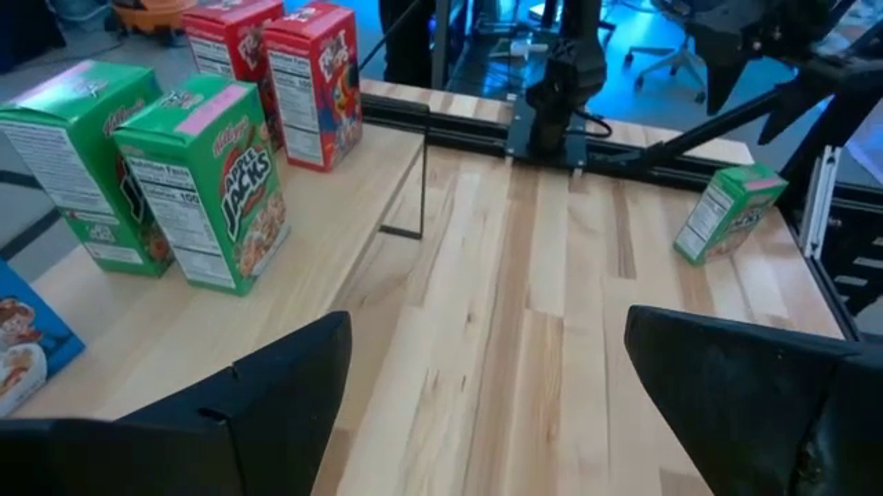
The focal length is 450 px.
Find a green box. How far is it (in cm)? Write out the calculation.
Position in the image: (747, 186)
Opposite edges: (688, 259), (762, 165)
Span in the image = sqrt((762 - 688)**2 + (259 - 165)**2) = 120 px
Actual span ~ 13.8 cm
Distance from the camera = focal length * actual span / span in the image = 450 * 13.8 / 120 = 51.8 cm
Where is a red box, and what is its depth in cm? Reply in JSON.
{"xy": [311, 36], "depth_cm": 31.8}
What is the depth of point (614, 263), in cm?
57.1
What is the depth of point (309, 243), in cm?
34.6
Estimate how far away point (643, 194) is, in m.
0.683
